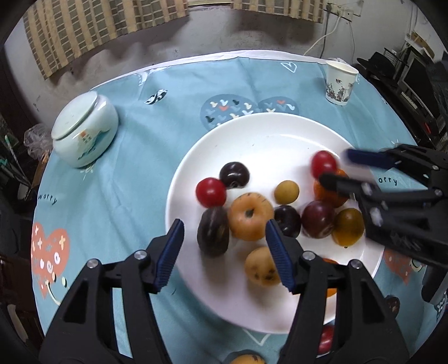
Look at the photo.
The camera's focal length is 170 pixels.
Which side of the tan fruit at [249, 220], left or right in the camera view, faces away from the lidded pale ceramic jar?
right

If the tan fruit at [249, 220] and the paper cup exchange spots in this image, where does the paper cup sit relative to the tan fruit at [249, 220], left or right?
left

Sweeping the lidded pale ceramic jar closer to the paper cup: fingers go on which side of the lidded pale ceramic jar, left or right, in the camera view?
left

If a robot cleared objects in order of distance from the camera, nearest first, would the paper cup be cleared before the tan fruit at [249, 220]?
no

